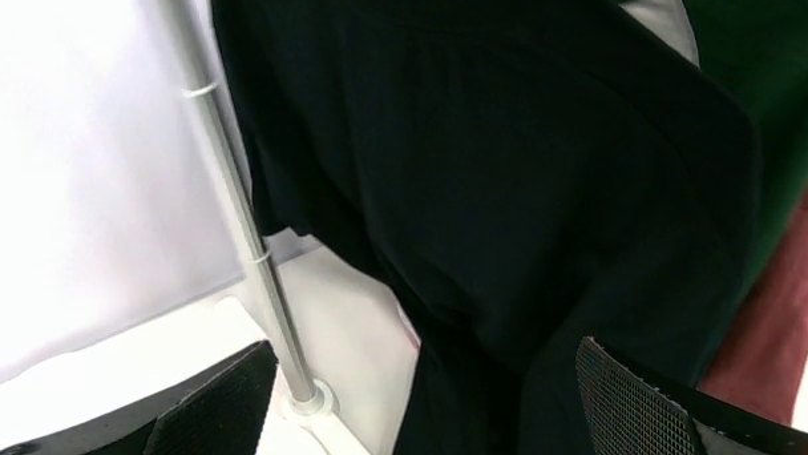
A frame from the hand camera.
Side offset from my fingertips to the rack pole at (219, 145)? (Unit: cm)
Should be 11.6 cm left.

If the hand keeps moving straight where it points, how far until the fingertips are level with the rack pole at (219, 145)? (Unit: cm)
16.8 cm.

